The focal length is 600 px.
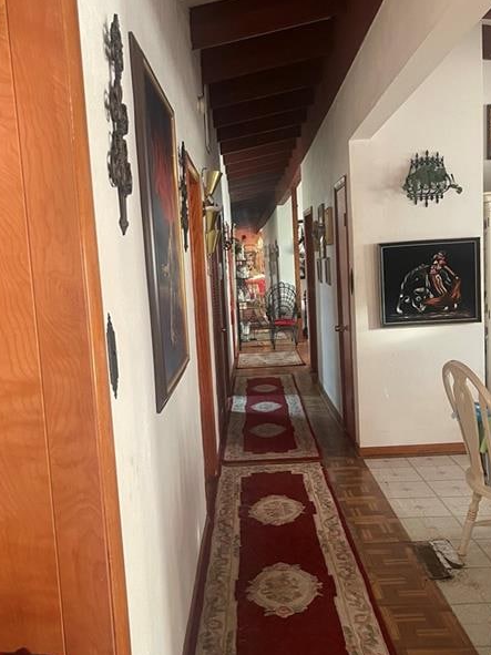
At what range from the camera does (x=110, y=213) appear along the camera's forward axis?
1356 millimetres

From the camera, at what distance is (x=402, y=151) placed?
4.20 metres

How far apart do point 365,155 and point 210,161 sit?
4.39 feet

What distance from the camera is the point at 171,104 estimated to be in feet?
8.32

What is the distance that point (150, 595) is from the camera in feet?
5.15

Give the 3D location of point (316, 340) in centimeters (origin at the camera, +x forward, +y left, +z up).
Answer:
(726, -84, -16)

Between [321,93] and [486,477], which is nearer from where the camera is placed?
[486,477]

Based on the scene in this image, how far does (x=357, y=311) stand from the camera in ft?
14.2

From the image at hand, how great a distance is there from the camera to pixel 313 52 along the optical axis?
173 inches

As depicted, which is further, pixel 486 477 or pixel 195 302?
pixel 195 302

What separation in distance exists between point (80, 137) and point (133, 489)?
80 centimetres

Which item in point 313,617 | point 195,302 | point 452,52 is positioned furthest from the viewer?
point 452,52

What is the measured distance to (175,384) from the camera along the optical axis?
2196mm

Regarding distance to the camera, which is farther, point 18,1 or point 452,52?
point 452,52

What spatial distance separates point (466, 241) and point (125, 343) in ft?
11.0

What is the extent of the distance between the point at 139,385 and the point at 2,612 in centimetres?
62

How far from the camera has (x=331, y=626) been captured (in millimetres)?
2297

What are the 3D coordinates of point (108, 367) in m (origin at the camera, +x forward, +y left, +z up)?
(1.21, 0.28, -0.08)

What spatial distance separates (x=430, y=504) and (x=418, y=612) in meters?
1.13

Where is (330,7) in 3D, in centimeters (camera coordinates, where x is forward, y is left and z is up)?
(370, -50, 190)

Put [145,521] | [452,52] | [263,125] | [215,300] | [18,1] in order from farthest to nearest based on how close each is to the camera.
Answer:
[263,125]
[215,300]
[452,52]
[145,521]
[18,1]

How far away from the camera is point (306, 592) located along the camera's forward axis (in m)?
2.55

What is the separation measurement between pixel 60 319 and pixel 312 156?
5529 millimetres
